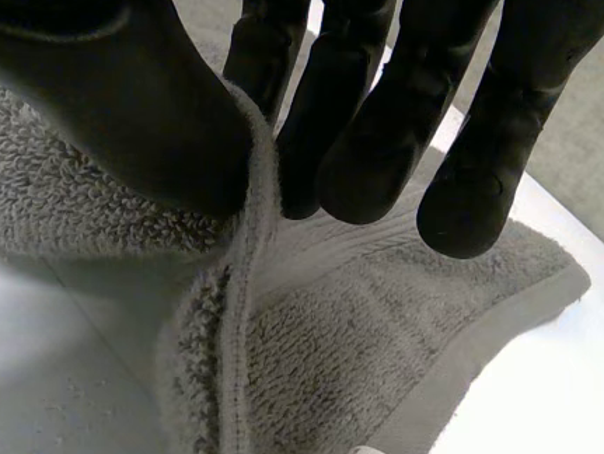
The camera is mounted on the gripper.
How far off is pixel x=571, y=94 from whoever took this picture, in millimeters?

Roughly 567 mm.

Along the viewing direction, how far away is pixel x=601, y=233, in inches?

Roughly 22.7 in.

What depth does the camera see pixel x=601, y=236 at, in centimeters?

Roughly 57.7 cm.

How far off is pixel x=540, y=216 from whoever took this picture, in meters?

Roughly 0.522 m.

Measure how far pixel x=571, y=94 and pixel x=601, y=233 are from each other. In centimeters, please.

Roughly 14.5 cm.

